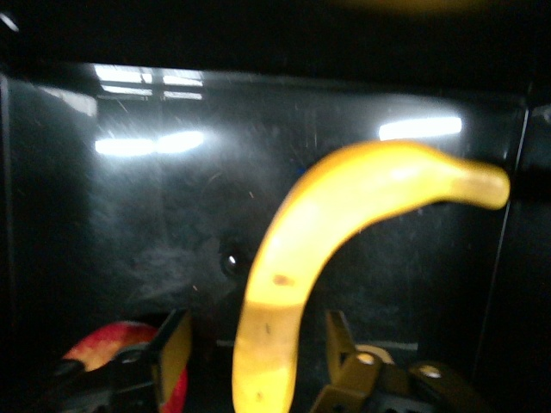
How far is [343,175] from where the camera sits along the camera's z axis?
0.139 metres

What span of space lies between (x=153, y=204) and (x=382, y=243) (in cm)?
13.6

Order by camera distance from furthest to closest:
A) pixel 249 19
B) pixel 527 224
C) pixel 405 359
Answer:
pixel 405 359 → pixel 527 224 → pixel 249 19

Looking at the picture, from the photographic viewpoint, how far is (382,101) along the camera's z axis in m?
0.178

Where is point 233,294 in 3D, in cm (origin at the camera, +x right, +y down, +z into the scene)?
(-2.7, 5.2, 20.3)

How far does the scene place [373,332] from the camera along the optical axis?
199 millimetres

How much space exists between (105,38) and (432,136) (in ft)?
0.559

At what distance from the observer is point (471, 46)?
0.444 ft

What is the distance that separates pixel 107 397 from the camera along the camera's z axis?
99mm

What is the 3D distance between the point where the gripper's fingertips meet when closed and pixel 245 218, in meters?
0.066

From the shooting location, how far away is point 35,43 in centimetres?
16.8

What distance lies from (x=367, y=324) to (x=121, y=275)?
155 millimetres

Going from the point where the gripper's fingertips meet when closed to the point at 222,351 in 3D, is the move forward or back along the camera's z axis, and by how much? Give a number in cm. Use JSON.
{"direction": "forward", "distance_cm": 4.5}

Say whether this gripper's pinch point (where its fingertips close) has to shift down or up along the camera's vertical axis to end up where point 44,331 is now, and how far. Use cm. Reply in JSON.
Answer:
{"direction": "down", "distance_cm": 2.0}

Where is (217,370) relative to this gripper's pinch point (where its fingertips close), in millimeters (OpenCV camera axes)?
(-29, 40, 48)

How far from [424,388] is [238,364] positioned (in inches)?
3.51

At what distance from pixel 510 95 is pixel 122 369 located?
0.705 feet

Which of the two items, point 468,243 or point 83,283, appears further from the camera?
point 83,283

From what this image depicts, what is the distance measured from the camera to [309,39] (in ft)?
0.460

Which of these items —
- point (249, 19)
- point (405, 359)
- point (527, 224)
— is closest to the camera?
point (249, 19)

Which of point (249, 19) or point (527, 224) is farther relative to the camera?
point (527, 224)

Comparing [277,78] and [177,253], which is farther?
[177,253]

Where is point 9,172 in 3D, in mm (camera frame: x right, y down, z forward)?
(-167, -24, 206)

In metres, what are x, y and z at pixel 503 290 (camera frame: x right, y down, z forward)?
(0.125, 0.044, 0.183)

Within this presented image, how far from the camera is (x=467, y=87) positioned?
174 millimetres

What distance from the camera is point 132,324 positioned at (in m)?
0.193

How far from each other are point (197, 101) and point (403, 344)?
0.187m
